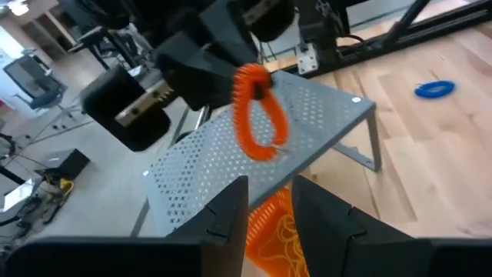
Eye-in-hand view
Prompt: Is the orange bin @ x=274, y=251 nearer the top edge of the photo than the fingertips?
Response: No.

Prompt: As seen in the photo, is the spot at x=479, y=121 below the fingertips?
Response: No.

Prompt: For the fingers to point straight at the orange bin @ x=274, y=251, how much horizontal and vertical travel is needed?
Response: 2.8 centimeters right and 22.3 centimeters down, then it's aligned.

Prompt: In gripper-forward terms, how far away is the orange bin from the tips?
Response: 19.2 centimeters forward.

